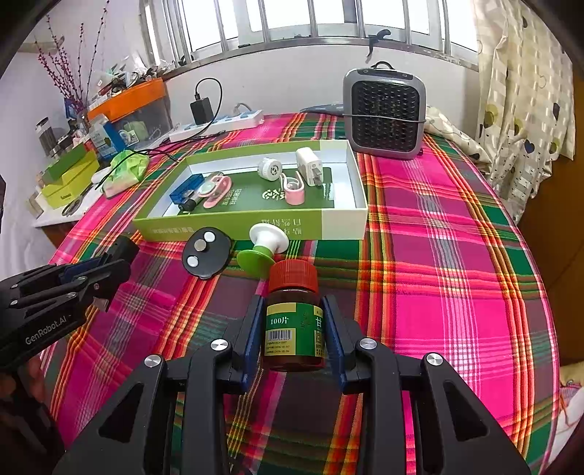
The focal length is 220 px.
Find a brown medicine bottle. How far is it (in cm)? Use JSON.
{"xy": [295, 325], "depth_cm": 9.5}
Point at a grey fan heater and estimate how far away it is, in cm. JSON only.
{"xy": [384, 103], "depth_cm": 23.4}
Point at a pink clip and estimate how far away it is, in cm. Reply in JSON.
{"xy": [292, 187], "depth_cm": 23.7}
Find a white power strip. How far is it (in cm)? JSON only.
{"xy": [246, 119], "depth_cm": 44.3}
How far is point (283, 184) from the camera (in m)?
0.236
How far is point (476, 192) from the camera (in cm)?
22.5
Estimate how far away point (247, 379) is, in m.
0.069
